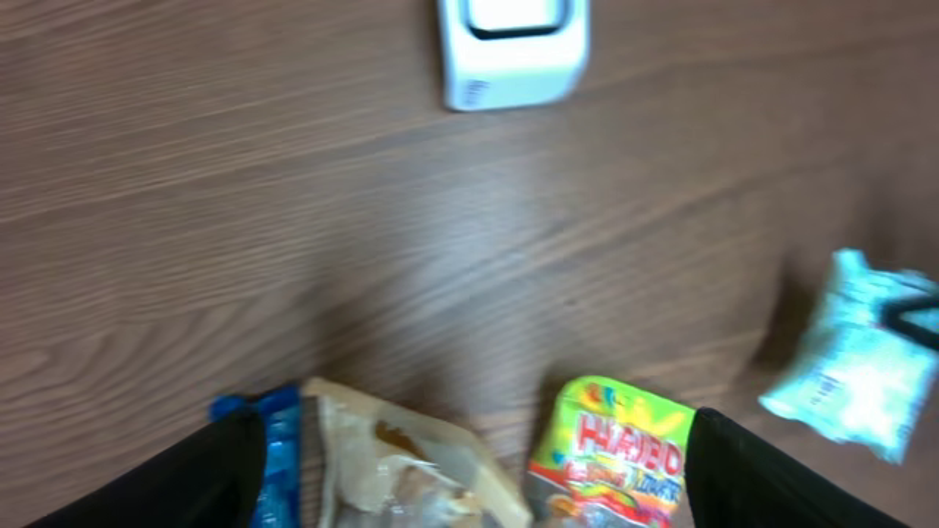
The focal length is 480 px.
<question>With 10 in more along my pointing direction, would I still be short of the pale green packet at column 853, row 389? Yes or no?</question>
<answer>No</answer>
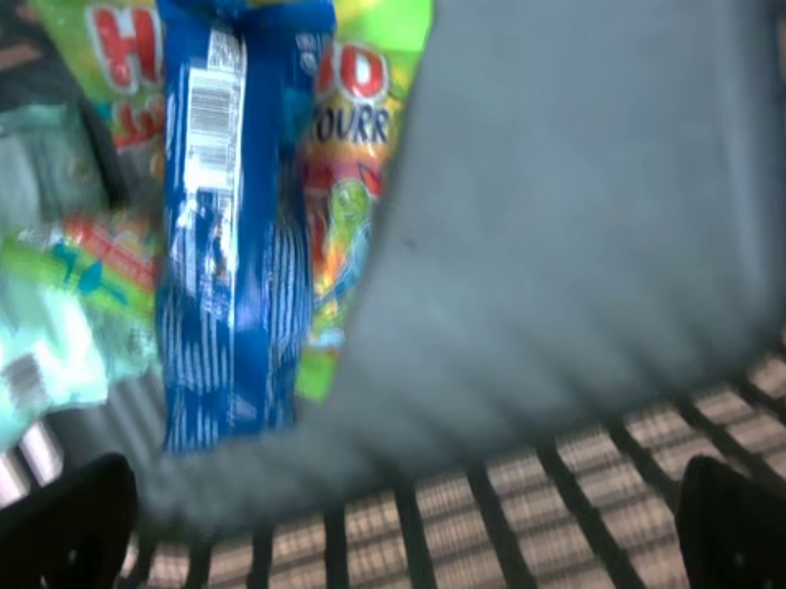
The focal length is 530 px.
<question>With 2 in more along my pointing direction, would I still be short of the pale green packet at column 7, row 177? Yes or no?</question>
<answer>Yes</answer>
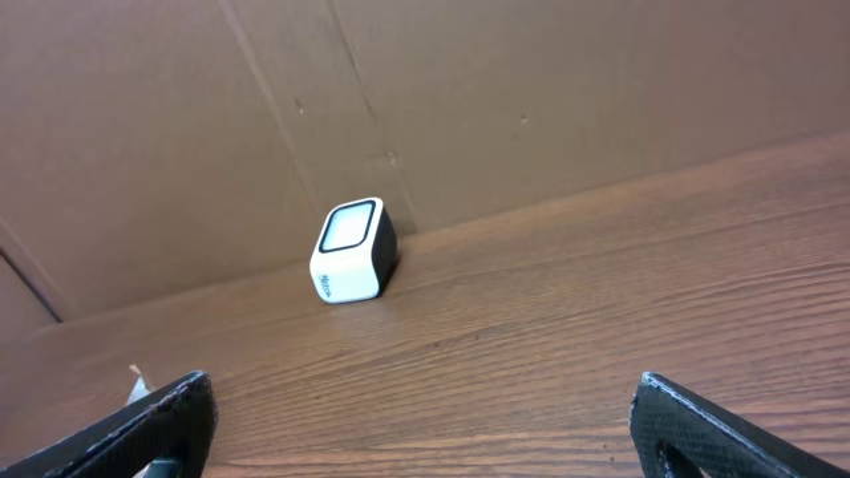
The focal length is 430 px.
<question>With 9 in more along my pointing direction, would I still be short of the white barcode scanner? Yes or no?</question>
<answer>Yes</answer>
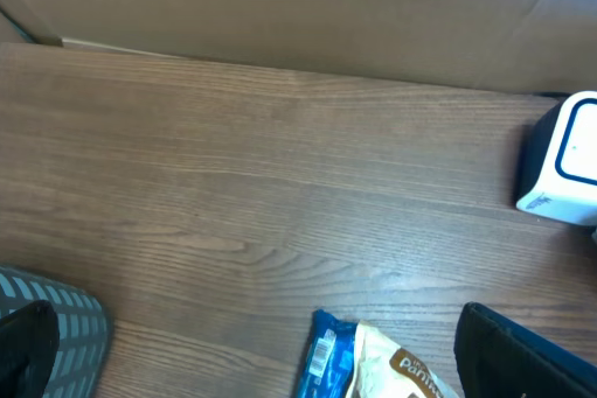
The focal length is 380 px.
<question>With 10 in more along my pointing direction, would I still be short of the pale pouch? Yes or no?</question>
<answer>No</answer>
